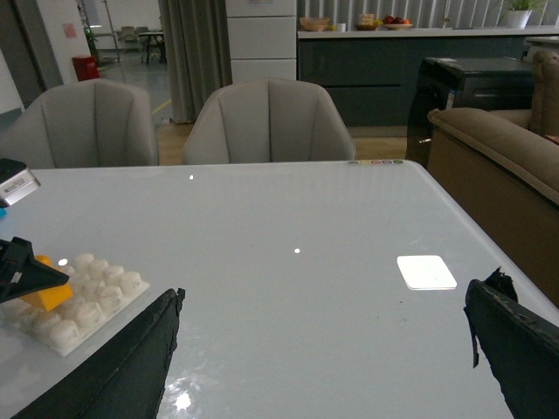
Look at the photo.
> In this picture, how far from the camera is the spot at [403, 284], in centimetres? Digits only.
49.3
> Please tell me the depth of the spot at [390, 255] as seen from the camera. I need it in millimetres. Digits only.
554
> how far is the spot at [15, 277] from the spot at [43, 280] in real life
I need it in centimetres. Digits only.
3.5
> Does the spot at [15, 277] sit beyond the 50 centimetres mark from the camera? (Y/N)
N
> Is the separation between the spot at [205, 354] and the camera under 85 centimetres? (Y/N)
Y
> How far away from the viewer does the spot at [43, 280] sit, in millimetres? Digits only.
356
